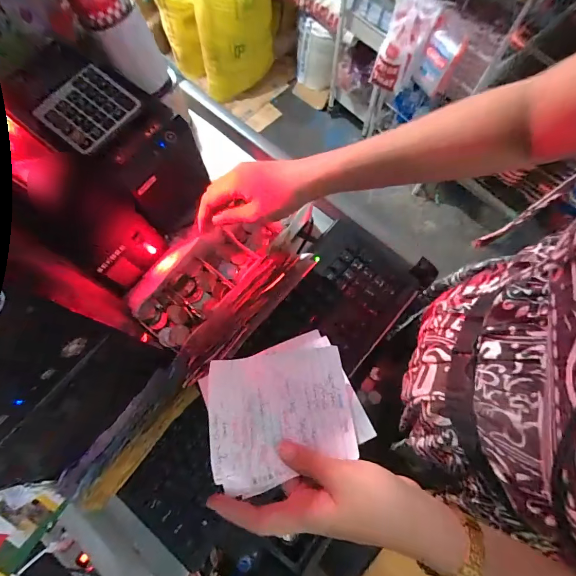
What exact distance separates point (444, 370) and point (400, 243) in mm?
1299

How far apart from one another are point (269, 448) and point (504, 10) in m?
1.30

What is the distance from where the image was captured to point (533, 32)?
42.03 inches

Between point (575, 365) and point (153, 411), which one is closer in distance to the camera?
point (575, 365)

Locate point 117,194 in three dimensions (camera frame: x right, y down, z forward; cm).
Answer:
(-22.0, -12.1, 45.7)

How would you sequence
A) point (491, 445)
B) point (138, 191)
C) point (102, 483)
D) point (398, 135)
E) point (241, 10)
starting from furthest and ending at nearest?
point (241, 10)
point (138, 191)
point (102, 483)
point (398, 135)
point (491, 445)

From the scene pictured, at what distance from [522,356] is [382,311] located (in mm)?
208

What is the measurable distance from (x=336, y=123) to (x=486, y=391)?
1.74 m

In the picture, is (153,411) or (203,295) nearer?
(153,411)

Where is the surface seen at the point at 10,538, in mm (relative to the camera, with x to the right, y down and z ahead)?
(-276, 249, 352)

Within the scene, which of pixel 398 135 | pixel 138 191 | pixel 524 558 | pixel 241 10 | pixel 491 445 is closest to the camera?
pixel 524 558

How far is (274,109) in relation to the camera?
6.004 ft

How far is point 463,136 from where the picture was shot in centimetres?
33.7

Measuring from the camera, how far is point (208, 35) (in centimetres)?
167.8

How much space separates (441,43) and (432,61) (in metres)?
0.07

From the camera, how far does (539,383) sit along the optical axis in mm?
276

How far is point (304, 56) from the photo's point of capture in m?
1.78

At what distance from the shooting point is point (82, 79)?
0.47m

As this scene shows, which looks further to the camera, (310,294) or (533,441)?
(310,294)

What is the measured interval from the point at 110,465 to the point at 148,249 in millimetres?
278

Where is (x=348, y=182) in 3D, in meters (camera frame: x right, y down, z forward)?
(0.064, -0.111, 0.374)

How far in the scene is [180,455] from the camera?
0.44 metres

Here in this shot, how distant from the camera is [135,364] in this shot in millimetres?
420
